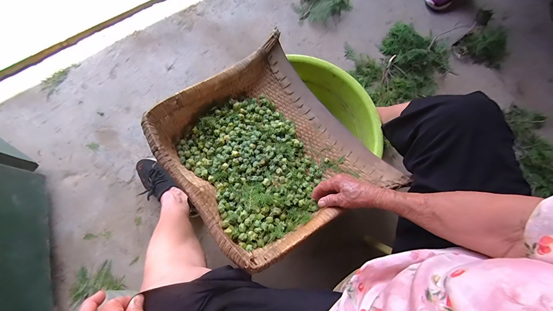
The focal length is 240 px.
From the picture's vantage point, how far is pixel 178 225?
0.548m

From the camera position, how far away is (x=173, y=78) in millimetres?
854

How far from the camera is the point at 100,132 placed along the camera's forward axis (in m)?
0.789

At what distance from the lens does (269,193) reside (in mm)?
514

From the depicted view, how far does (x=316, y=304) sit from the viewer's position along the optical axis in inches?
15.16

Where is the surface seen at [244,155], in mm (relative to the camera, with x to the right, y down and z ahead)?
(-72, 0, 543)

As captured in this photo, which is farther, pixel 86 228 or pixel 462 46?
pixel 462 46

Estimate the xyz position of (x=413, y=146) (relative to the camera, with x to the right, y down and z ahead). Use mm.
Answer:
(271, -19, 479)

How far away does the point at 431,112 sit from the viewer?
17.54 inches

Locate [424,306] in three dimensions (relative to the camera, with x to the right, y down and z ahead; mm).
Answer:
(148, 152, 244)

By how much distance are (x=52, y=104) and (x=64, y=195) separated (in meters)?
0.322

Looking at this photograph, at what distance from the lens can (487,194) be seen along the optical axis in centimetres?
33.5

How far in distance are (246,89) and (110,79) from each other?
53.7 cm

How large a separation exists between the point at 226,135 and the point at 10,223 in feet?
1.761

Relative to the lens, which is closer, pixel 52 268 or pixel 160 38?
pixel 52 268

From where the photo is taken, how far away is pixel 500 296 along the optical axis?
0.692ft

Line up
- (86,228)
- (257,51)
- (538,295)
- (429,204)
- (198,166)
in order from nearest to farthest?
(538,295)
(429,204)
(198,166)
(257,51)
(86,228)

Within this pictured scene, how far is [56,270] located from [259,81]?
2.497 feet

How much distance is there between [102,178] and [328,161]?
69.0 centimetres

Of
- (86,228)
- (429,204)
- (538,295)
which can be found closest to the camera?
(538,295)

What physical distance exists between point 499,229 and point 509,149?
0.145 meters

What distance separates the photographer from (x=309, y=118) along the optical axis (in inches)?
26.39

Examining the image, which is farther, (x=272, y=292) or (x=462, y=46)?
(x=462, y=46)
